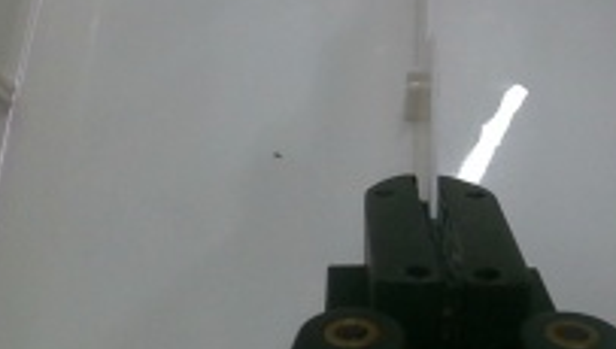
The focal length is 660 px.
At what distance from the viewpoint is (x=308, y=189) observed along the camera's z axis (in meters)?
0.16

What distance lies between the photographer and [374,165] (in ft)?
0.52

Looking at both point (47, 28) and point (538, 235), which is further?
point (47, 28)

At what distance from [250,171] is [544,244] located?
72 millimetres

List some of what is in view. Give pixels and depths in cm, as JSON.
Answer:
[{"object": "thin divider", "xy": [420, 74], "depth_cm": 15.9}]

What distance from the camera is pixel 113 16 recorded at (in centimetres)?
17.4

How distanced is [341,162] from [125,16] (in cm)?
6.5

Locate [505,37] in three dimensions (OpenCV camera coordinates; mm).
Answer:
(49, -34, 164)

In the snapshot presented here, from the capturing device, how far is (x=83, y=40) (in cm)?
17.4

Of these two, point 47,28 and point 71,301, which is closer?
point 71,301

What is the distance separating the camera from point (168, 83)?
16.7 centimetres

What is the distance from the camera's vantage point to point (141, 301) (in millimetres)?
150

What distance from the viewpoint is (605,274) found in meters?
0.15

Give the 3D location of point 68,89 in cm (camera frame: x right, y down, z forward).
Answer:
(-5.8, -2.0, 17.1)

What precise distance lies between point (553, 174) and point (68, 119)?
0.12 meters

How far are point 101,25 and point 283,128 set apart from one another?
53mm

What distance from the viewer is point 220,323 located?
0.497 ft
